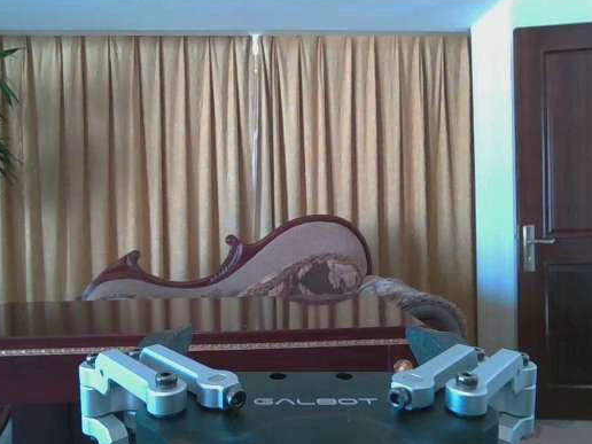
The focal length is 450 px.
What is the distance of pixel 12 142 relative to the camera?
2.991 meters

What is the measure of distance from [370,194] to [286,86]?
0.974 metres

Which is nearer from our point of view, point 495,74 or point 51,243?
point 495,74

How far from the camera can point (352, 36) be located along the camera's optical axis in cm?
326.7

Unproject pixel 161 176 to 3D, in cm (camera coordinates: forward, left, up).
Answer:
(310.0, 94.0, 32.0)

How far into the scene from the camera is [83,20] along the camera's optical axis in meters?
2.646

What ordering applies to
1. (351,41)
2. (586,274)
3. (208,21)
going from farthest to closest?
(351,41) → (208,21) → (586,274)

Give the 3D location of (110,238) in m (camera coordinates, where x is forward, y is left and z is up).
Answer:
(3.081, 1.294, -0.112)

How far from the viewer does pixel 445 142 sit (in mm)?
3317

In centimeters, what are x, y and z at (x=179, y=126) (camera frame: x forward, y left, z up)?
(309.9, 80.9, 66.2)

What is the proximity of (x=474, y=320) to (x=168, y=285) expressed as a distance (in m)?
2.117

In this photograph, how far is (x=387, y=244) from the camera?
10.719 feet

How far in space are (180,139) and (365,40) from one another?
1.503 meters

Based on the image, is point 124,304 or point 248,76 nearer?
point 124,304

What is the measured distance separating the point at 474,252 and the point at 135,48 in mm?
2794

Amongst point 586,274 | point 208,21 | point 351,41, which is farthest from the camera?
point 351,41

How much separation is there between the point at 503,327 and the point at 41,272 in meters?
2.967

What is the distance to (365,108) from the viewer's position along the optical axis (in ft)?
10.703

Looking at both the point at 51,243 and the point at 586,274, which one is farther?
the point at 51,243

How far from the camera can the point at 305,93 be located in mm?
3231

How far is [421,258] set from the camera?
10.645 ft

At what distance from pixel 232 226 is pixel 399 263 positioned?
1.233m

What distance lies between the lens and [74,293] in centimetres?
300.6
